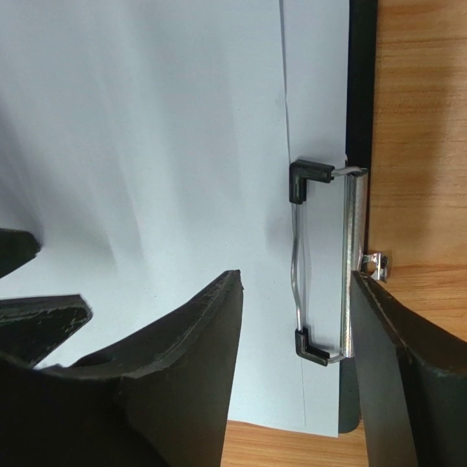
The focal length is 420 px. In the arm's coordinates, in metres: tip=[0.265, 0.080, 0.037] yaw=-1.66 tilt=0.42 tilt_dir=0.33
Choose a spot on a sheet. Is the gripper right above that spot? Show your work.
Sheet: pixel (85, 114)
Going straight down, the gripper lands at: (305, 244)
Error right in the image ≈ -0.085 m
Error up in the image ≈ 0.051 m
Image right, in the arm's axes = (cos(yaw), sin(yaw)) = (cos(-1.66), sin(-1.66)) = (-0.089, -0.996)
Image up, in the arm's axes = (-sin(yaw), cos(yaw)) = (0.996, -0.089)
Move = error right × image right + error up × image up = -0.085 × (-0.089, -0.996) + 0.051 × (0.996, -0.089) = (0.058, 0.080) m
Target = tip + move = (0.265, 0.080) + (0.058, 0.080) = (0.323, 0.160) m
Length of the move = √(0.058² + 0.080²) = 0.099 m
Lined up (within 0.02 m)? 0.099 ≥ 0.02, so no
